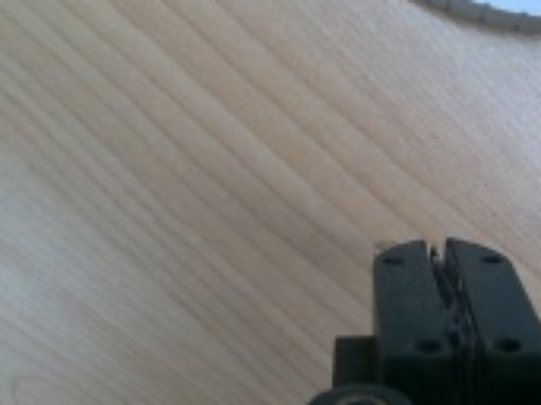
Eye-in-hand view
(1) is the point at column 321, row 254 nearer to camera compared to the point at column 463, row 324
(yes/no)
Solution: no
(2) The point at column 30, row 134 and the point at column 504, row 191: which one is nearer to the camera?
Solution: the point at column 504, row 191
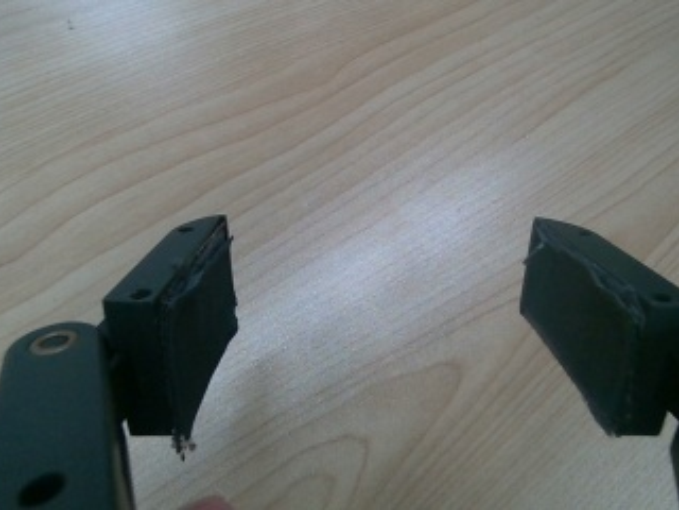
(3) The point at column 408, row 232 and the point at column 552, row 126: which one is nearer to the camera?
Solution: the point at column 408, row 232
